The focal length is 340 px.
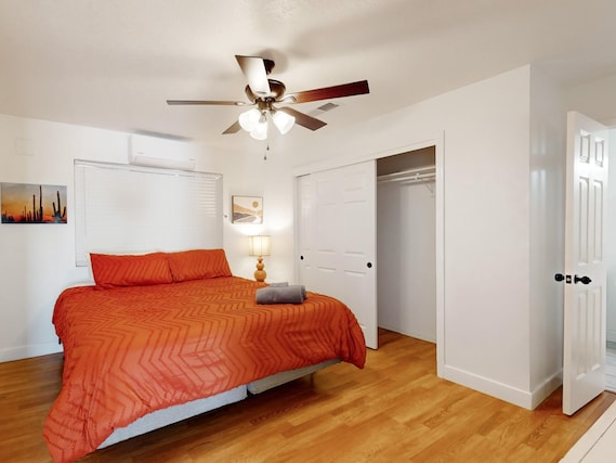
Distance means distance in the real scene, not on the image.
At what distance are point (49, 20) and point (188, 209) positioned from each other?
2.60 metres

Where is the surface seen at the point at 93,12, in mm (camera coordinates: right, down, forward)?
(-1107, -1128, 1724)

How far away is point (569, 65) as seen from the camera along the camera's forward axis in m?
2.39

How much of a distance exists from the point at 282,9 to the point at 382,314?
357 cm

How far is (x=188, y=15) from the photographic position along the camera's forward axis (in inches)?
69.6

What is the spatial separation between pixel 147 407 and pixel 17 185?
2838mm

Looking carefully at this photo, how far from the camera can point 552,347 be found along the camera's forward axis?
2.61m

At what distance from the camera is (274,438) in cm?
200

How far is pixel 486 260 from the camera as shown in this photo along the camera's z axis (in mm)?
2569

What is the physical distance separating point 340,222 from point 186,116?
1920 mm

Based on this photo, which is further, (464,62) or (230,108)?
(230,108)

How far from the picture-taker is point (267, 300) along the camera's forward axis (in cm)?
244

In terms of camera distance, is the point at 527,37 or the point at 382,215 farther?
the point at 382,215

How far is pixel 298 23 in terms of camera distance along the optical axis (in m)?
1.84

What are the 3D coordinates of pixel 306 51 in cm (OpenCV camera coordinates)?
(-1, -113, 213)

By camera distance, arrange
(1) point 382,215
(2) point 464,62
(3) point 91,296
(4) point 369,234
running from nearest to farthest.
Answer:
(2) point 464,62 → (3) point 91,296 → (4) point 369,234 → (1) point 382,215

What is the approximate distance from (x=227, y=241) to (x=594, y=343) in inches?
150

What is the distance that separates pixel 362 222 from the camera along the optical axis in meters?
3.55

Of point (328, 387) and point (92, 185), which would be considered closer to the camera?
point (328, 387)

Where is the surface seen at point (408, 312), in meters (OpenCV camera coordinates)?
(1.18, 0.95, 4.01)

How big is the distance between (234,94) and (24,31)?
4.38 feet

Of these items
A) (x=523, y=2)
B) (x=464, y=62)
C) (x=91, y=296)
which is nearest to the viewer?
(x=523, y=2)

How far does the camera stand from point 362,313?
11.9 feet
